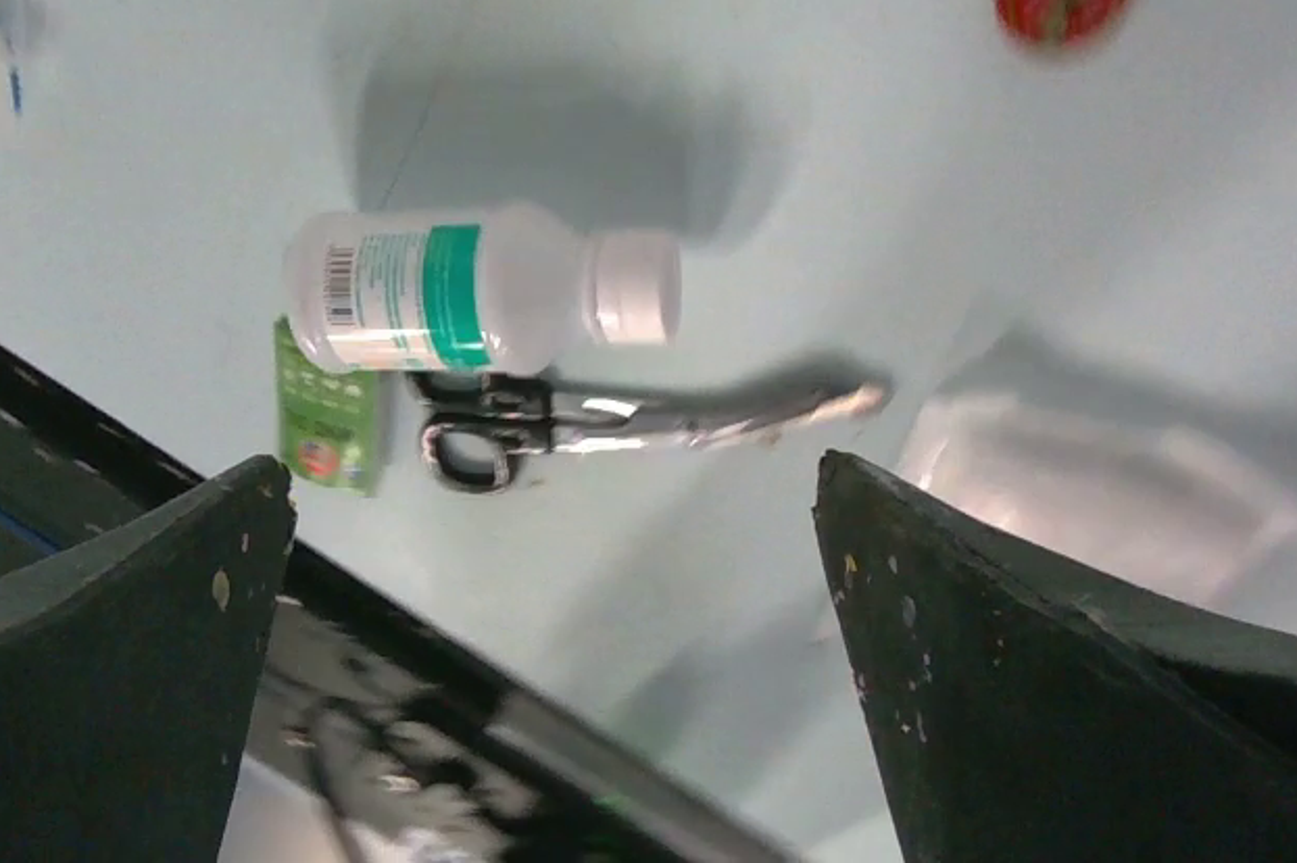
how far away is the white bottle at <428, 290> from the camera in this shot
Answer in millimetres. 222 millimetres
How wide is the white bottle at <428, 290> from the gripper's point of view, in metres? 0.039 metres
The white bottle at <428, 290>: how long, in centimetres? 10.2 centimetres
